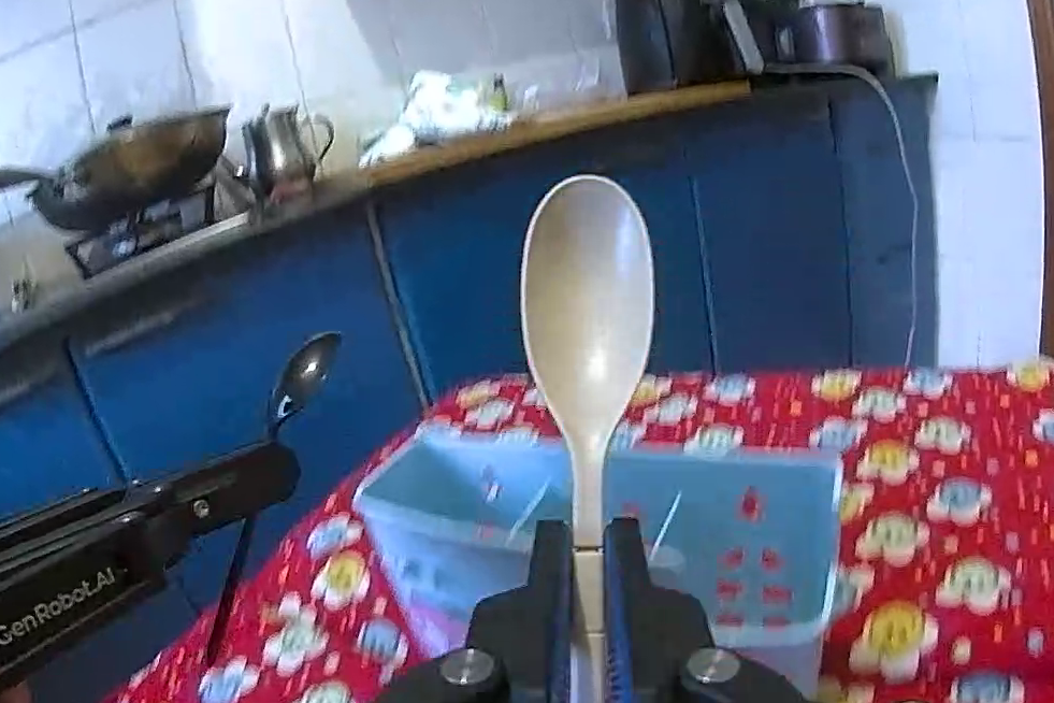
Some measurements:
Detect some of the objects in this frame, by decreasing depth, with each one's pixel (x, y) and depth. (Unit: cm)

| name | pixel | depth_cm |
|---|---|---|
| metal kettle | [286, 146] | 98.1 |
| gas stove | [159, 225] | 77.6 |
| blue plastic basket | [451, 517] | 31.3 |

